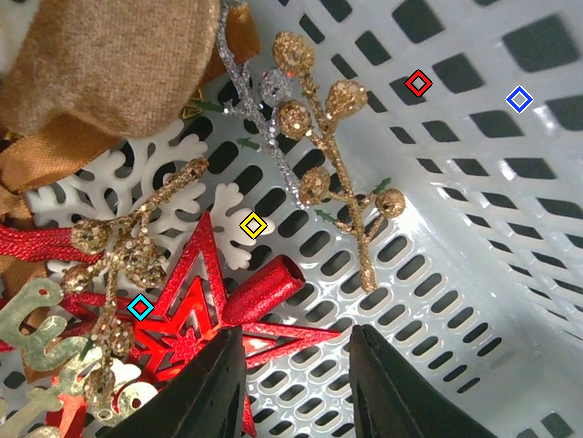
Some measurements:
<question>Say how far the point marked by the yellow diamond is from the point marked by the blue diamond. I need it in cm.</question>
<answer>7.6</answer>
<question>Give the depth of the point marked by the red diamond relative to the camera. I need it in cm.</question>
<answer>9.3</answer>
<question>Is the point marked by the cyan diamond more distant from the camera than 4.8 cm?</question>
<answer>yes</answer>
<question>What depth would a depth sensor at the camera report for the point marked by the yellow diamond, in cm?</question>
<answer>11.1</answer>
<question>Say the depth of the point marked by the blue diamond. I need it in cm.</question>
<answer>7.7</answer>
